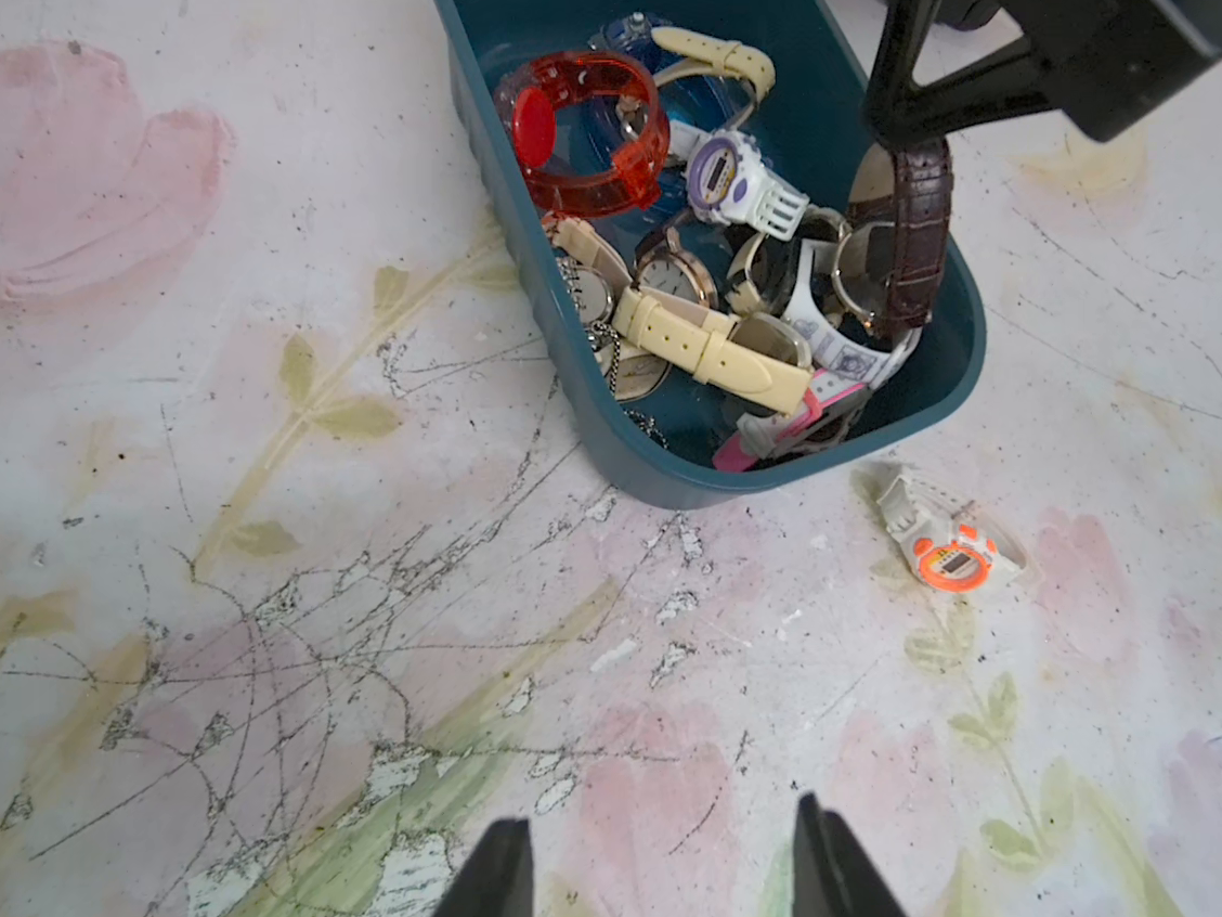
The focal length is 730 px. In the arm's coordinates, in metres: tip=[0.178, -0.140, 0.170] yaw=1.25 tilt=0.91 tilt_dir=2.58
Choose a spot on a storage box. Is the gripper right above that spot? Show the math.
Storage box: at (960, 341)
Spot straight below the gripper: (522, 814)
Error right in the picture: about 0.147 m
Error up in the picture: about 0.153 m
Picture right, in the arm's axes = (cos(yaw), sin(yaw)) = (cos(1.25), sin(1.25)) = (0.315, 0.949)
Picture up, in the arm's axes = (-sin(yaw), cos(yaw)) = (-0.949, 0.315)
Move = error right * picture right + error up * picture up = 0.147 * (0.315, 0.949) + 0.153 * (-0.949, 0.315) = (-0.099, 0.188) m
New position = tip + move = (0.178, -0.140) + (-0.099, 0.188) = (0.079, 0.048) m
Length of the move = sqrt((-0.099)^2 + 0.188^2) = 0.212 m
Lined up (within 0.02 m)? 0.212 >= 0.02, so no
